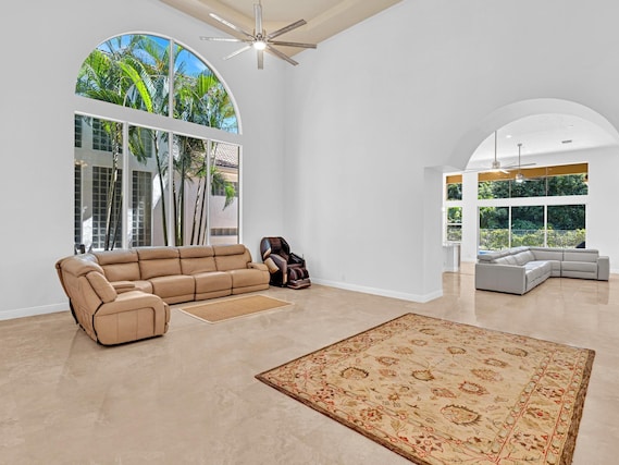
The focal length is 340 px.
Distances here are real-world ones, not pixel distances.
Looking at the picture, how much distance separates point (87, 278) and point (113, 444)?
217cm

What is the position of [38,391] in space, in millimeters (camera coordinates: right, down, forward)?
(-2153, 1263, 2710)

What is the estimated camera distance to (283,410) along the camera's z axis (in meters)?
2.45

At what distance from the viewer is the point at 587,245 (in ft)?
34.9

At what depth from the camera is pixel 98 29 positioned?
215 inches

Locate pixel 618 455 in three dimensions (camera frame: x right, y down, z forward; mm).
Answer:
(1812, 1307, 1968)

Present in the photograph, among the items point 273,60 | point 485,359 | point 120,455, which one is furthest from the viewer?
point 273,60

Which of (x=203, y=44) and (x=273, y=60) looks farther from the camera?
(x=273, y=60)

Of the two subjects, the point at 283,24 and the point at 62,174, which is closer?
the point at 62,174

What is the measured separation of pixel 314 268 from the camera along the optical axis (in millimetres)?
7652

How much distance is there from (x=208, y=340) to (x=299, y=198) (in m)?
4.66

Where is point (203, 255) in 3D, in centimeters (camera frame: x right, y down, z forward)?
(-203, 44, 654)

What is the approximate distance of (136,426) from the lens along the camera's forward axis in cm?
224

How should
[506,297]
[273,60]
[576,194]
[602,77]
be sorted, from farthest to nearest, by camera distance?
1. [576,194]
2. [273,60]
3. [506,297]
4. [602,77]

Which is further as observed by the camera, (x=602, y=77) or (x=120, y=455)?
(x=602, y=77)

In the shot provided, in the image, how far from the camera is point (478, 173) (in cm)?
1253

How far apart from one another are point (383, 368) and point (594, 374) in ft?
6.30

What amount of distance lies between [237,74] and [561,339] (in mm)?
7425

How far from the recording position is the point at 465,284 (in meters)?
7.75

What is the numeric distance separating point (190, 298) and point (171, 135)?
10.2 ft

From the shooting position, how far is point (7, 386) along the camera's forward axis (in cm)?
280

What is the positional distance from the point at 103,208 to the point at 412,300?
5.51 metres

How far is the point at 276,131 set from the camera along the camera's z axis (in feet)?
27.0
